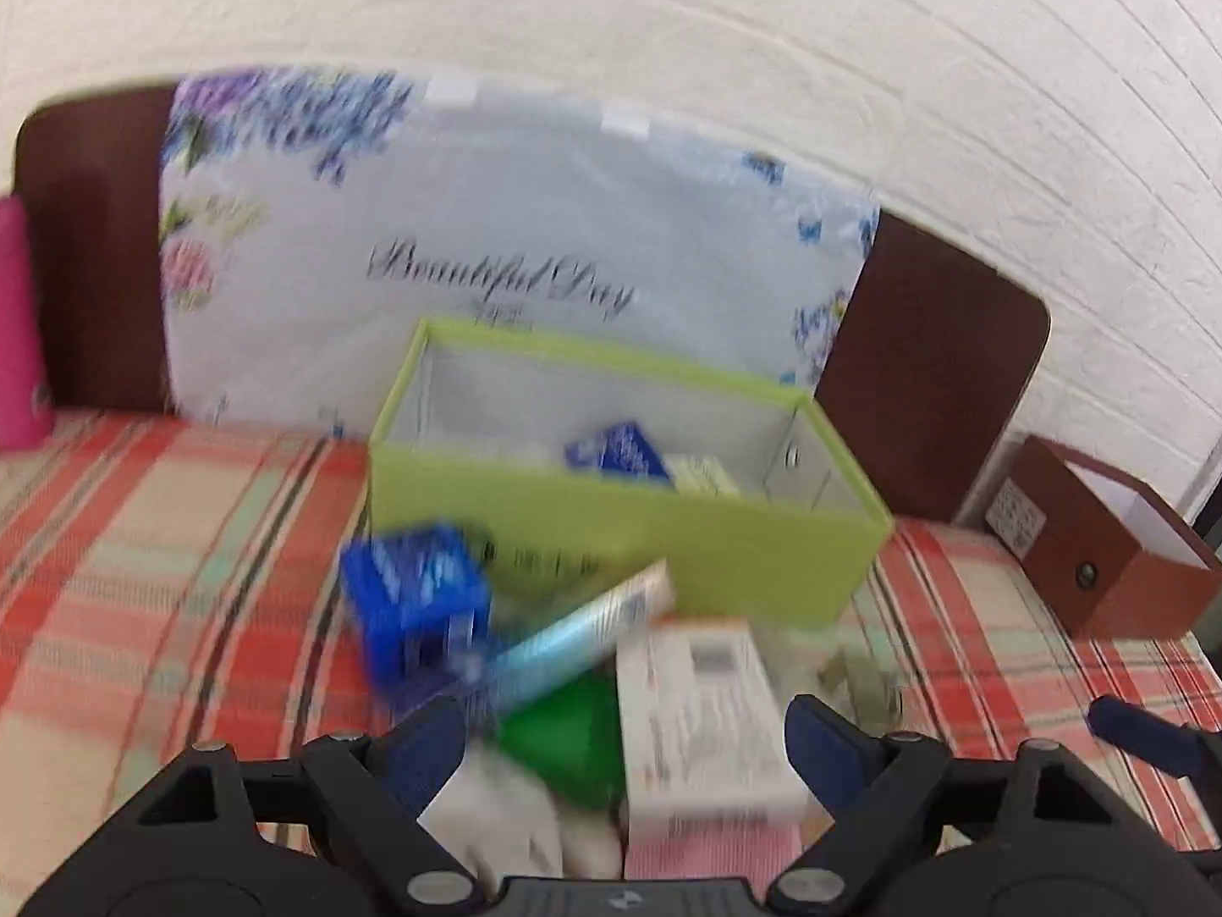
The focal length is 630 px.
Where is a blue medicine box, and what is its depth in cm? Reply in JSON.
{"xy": [418, 591], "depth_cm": 25.7}
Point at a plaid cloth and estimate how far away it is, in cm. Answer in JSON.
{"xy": [145, 591], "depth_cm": 26.7}
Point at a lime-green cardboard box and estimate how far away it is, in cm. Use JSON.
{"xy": [484, 407], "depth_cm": 42.3}
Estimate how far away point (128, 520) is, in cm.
29.6
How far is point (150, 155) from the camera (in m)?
0.26
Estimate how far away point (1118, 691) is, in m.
0.43
